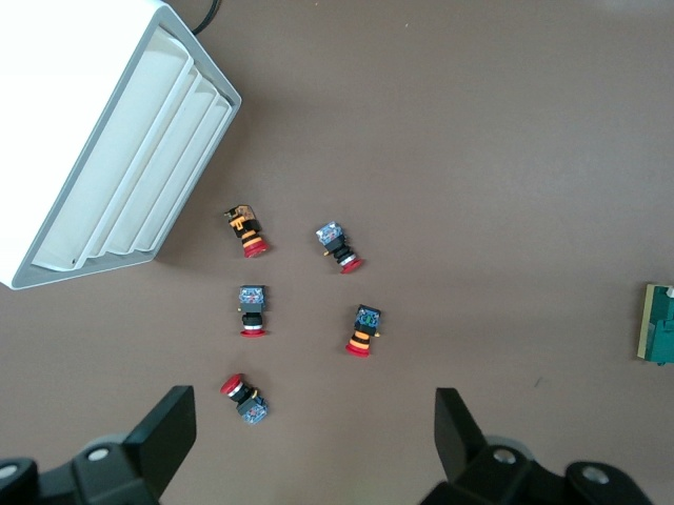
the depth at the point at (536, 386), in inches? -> Its depth is about 26.2 in.
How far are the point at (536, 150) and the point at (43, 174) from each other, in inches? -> I get 25.1 in.
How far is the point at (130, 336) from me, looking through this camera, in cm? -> 64.6 cm from the camera.
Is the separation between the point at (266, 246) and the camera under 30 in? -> Yes
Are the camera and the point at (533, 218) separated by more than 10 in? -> Yes
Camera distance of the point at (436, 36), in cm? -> Roughly 61.7 cm.
